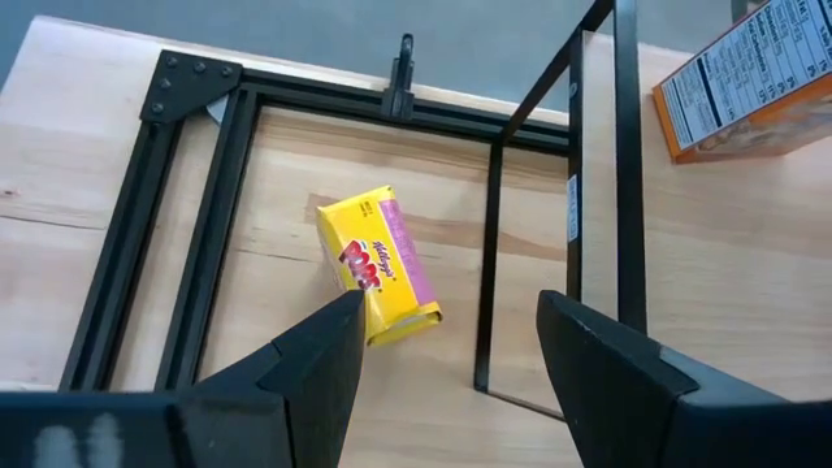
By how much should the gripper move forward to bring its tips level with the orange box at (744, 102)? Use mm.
I'd say 84 millimeters.

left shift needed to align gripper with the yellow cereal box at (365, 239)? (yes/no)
Yes

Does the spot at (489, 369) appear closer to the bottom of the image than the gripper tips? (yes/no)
Yes.

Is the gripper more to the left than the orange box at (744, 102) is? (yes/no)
Yes

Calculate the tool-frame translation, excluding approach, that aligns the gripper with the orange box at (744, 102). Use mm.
It's 124 millimeters to the right and 49 millimeters up in the gripper's frame.

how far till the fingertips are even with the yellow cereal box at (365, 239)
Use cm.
9.8 centimeters along the approach axis.

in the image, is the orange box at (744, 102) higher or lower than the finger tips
In the image, the orange box at (744, 102) appears higher than the finger tips.

